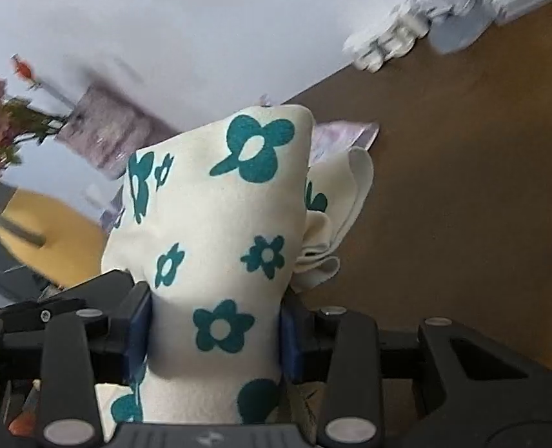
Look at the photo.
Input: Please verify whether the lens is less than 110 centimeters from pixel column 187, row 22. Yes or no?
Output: yes
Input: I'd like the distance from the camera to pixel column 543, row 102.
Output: Roughly 26.4 centimeters.
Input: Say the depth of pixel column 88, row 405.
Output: Its depth is about 6.1 centimeters.
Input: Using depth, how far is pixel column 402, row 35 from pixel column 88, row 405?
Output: Looks like 44.9 centimeters.
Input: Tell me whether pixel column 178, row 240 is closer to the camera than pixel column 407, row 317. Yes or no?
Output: yes
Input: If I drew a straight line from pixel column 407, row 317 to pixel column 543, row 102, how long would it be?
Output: Somewhere around 15.7 centimeters.
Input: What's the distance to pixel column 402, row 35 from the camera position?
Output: It's about 43.1 centimeters away.
